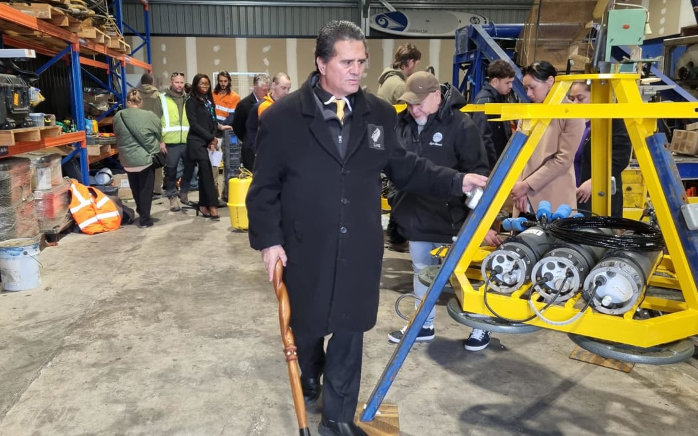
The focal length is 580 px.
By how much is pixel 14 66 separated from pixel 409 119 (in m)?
3.86

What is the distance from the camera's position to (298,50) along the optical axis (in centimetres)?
1389

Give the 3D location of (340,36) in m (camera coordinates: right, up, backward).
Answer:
(-0.03, 0.68, -2.19)

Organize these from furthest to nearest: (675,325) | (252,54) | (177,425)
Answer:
1. (252,54)
2. (177,425)
3. (675,325)

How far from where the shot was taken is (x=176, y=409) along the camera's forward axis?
9.20 feet

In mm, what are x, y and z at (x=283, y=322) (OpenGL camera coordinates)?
(-255, -405, -2258)

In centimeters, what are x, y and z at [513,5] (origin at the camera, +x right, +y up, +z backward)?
(416, 537, -1466)

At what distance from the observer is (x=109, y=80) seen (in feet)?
33.1

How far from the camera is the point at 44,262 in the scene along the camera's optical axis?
524 cm

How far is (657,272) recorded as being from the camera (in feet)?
8.23

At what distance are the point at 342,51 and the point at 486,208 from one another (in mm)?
802

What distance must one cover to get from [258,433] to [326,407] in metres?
0.38

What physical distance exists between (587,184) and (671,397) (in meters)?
1.43

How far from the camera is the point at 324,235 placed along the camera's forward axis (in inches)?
89.9

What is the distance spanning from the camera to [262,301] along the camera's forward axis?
4305mm

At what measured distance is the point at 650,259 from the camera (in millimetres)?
2170

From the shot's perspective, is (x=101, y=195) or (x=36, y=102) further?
(x=101, y=195)

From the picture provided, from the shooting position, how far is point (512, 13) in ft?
48.4

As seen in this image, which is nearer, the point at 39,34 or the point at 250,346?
the point at 250,346

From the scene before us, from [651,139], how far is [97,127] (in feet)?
27.5

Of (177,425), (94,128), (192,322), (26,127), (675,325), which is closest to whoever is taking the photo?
(675,325)

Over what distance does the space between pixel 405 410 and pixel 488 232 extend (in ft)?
3.21

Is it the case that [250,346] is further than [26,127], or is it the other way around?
[26,127]
